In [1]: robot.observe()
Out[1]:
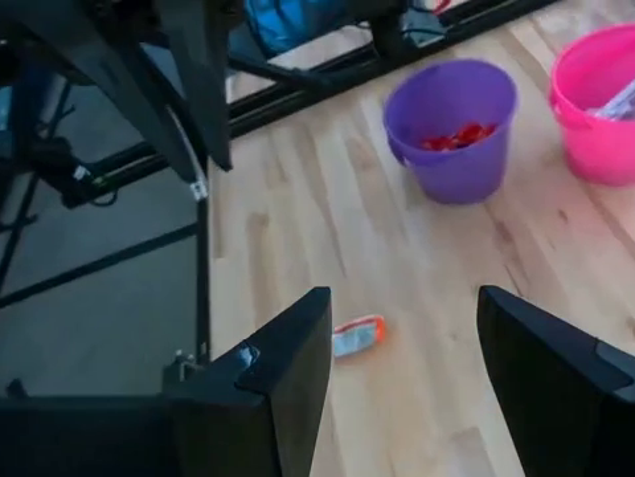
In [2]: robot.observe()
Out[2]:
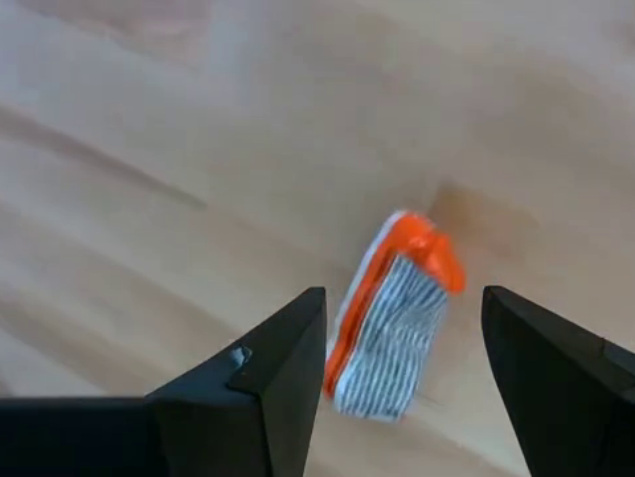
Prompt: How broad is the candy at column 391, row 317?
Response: ~1.3in

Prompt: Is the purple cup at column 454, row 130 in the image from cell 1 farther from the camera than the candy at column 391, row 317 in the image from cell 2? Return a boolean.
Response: True

